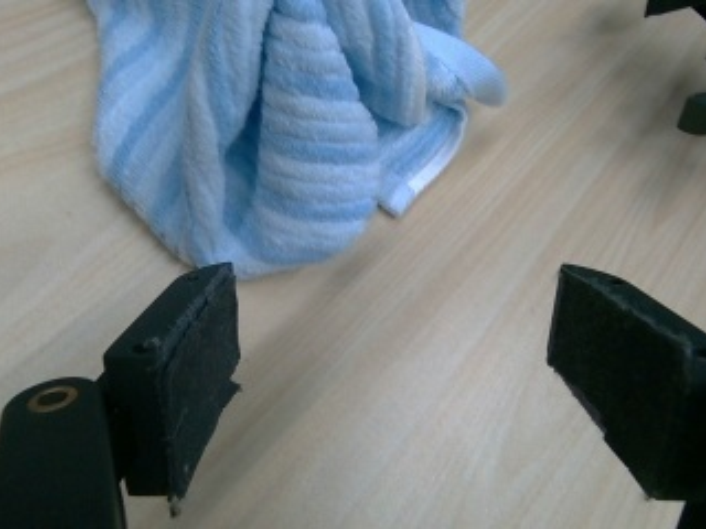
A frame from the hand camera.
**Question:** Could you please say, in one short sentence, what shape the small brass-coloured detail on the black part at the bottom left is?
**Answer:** It is a round ring.

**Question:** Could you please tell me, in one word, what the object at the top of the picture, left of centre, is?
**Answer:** Towel

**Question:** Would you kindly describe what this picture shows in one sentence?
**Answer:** A crumpled blue striped towel lies on a light wood-grain surface, with the two black jaws of a gripper in the foreground.

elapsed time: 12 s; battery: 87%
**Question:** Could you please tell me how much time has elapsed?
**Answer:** 12 seconds

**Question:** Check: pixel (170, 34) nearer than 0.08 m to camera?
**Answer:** No

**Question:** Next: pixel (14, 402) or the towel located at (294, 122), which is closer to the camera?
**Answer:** Closer: pixel (14, 402)

